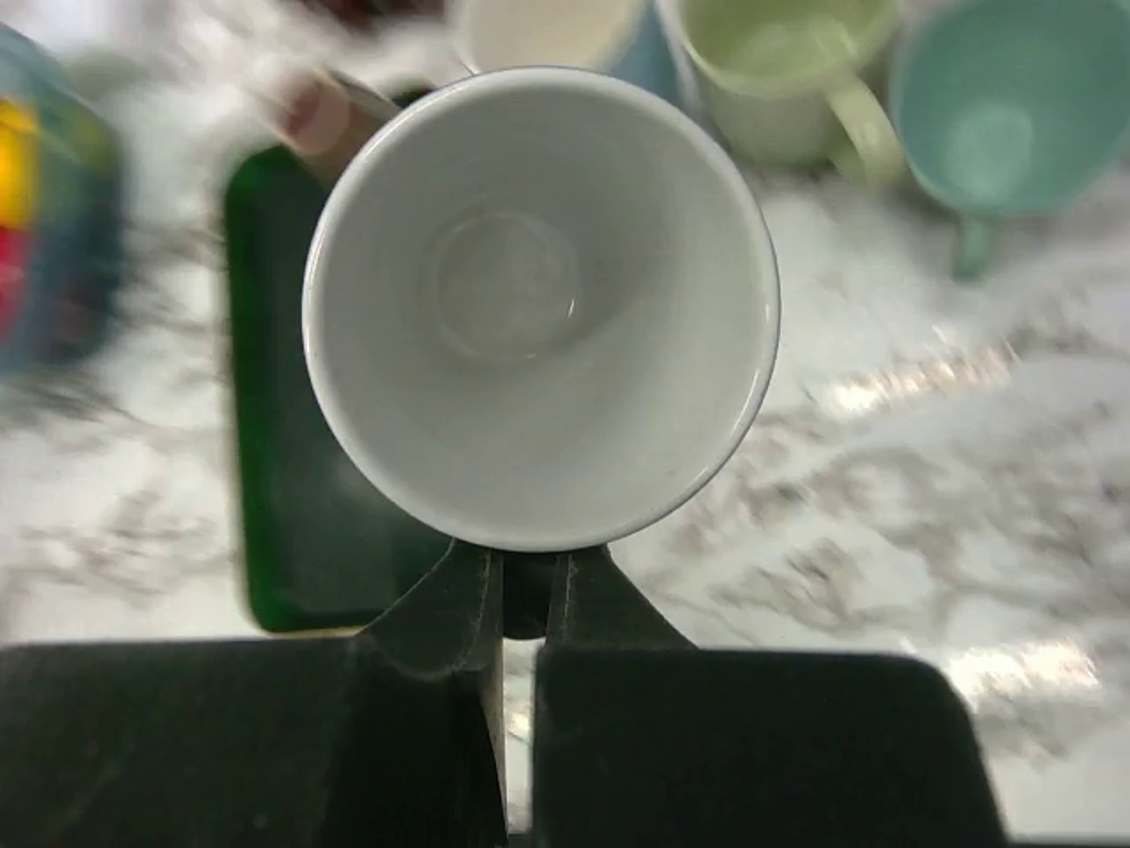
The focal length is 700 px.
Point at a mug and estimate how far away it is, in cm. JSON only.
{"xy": [539, 318], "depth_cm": 15.2}
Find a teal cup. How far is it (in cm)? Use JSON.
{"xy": [1010, 89], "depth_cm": 30.1}
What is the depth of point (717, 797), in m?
0.03
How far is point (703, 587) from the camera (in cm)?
34.4
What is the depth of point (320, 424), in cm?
43.0
